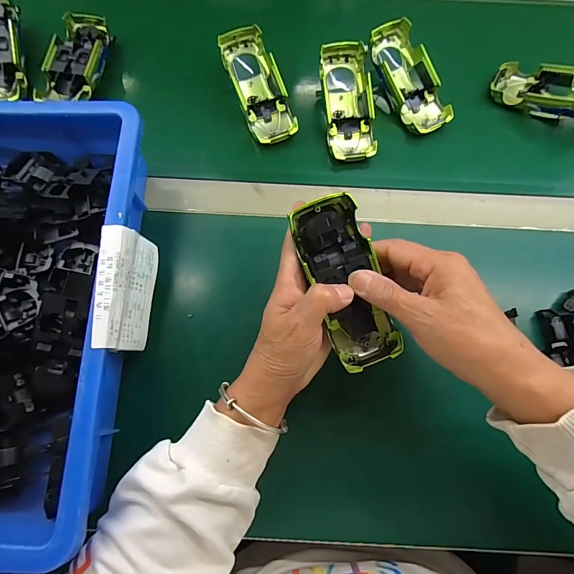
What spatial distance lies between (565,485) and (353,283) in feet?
0.594

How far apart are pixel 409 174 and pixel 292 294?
9.84 inches

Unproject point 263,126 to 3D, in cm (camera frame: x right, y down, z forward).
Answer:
(-2.8, -19.2, 42.2)

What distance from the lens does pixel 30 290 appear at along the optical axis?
0.301 metres

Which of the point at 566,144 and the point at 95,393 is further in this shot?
the point at 566,144

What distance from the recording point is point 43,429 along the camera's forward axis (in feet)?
0.980

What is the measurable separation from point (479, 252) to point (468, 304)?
0.628 feet

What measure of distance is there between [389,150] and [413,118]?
0.158ft

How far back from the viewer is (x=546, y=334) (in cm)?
34.2

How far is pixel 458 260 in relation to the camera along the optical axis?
23.7cm

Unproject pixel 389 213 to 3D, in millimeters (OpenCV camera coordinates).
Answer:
(110, -79, 380)

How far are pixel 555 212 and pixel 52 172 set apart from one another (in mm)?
532

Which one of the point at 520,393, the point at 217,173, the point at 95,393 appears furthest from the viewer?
the point at 217,173

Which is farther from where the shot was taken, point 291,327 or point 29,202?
point 29,202

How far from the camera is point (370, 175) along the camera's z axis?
0.418 meters

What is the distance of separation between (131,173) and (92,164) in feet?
0.370

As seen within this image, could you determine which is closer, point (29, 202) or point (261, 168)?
point (29, 202)

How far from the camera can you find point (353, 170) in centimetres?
42.1

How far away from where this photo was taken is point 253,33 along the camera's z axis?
41.0cm

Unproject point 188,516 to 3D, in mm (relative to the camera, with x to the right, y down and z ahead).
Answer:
(-68, 157, 243)

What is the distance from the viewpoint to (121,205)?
29.8 cm

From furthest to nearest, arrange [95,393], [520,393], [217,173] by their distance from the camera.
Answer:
[217,173]
[95,393]
[520,393]

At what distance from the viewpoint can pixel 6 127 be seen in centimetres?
34.2
